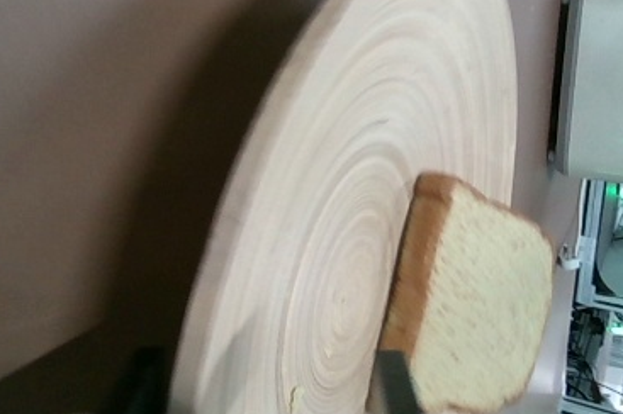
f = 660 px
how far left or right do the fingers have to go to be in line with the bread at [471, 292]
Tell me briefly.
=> Estimate: 8.6 cm right.
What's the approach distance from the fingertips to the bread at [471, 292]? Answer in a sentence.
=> The bread at [471, 292] is 15.1 cm ahead.
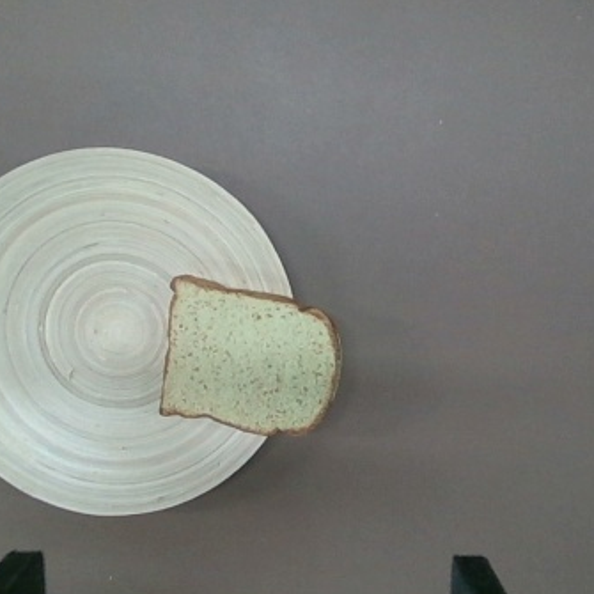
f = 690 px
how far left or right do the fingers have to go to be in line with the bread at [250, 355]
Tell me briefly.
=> Estimate: 2.5 cm left.
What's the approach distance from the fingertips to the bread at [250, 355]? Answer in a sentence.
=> The bread at [250, 355] is 37.6 cm ahead.
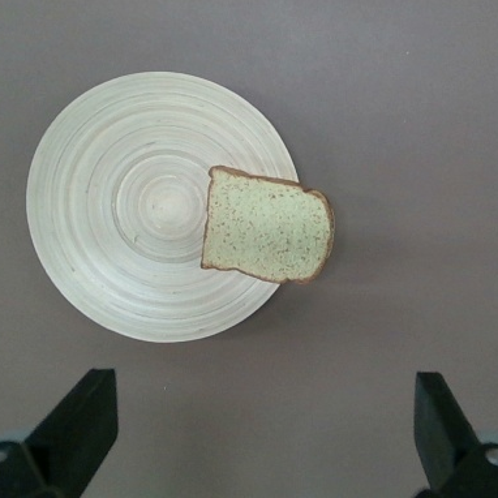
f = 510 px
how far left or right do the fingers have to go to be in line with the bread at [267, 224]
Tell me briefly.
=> Estimate: 2.5 cm left.
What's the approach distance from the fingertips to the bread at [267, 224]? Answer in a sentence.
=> The bread at [267, 224] is 37.5 cm ahead.
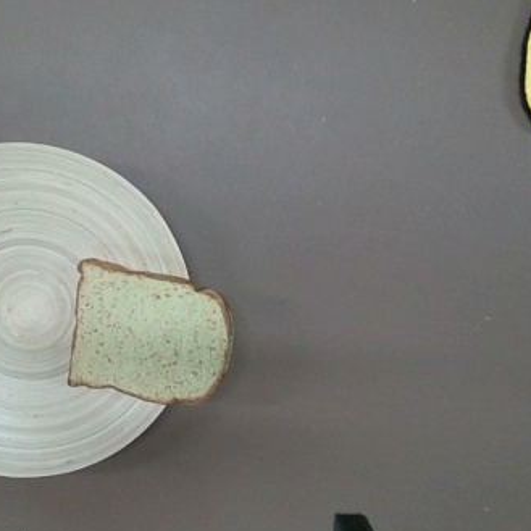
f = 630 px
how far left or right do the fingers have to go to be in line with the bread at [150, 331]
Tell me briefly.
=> Estimate: 2.5 cm left.
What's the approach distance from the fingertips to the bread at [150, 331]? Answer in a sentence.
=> The bread at [150, 331] is 37.7 cm ahead.
